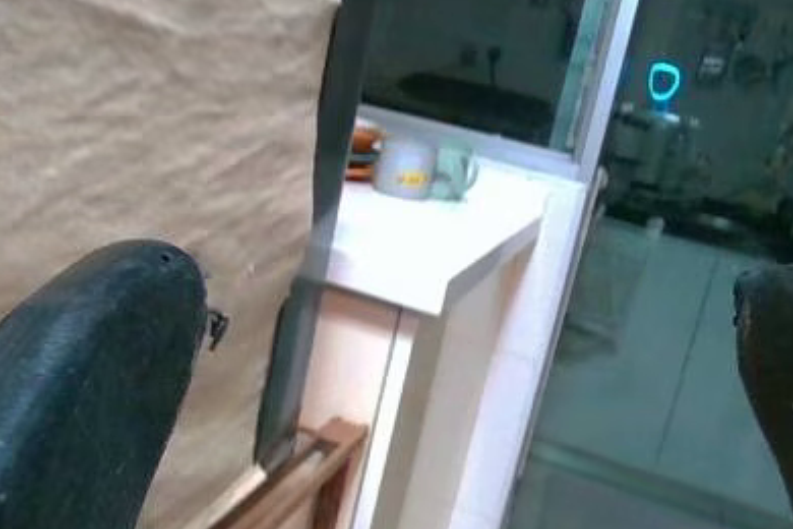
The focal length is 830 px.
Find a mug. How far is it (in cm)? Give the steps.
Location: (405, 167)
Edge pixels: (398, 195), (412, 142)
Size in pixels = sqrt((412 - 398)**2 + (195 - 142)**2) = 55 px
Physical size ~ 6.7 cm
Depth = focal length * physical size / size in pixels = 830 * 6.7 / 55 = 101.1 cm
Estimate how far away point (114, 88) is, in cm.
34.7
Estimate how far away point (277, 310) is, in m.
0.556
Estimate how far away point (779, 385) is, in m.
0.091
